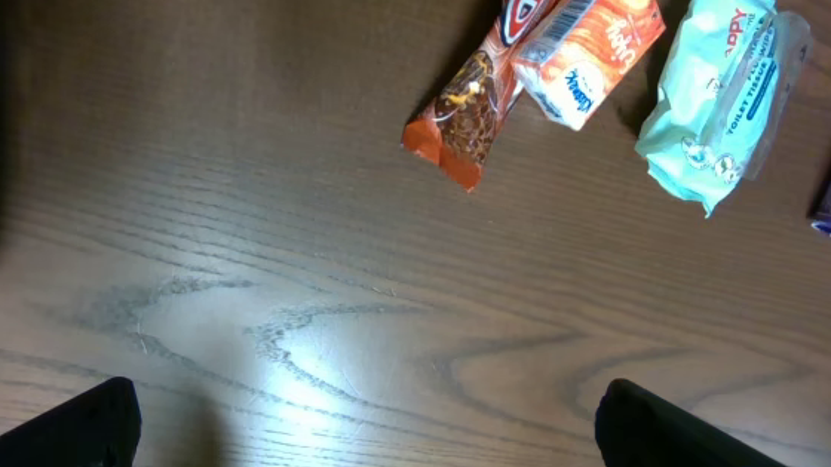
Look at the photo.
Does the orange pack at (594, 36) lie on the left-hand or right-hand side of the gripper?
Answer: right
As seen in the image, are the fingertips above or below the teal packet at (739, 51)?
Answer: below
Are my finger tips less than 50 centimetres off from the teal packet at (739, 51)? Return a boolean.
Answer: true
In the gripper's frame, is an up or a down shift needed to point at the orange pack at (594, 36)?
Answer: up
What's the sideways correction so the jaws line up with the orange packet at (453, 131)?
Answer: right 4.6 centimetres
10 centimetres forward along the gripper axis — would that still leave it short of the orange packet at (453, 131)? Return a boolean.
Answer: true
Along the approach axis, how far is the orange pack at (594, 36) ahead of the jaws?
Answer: 18.2 centimetres
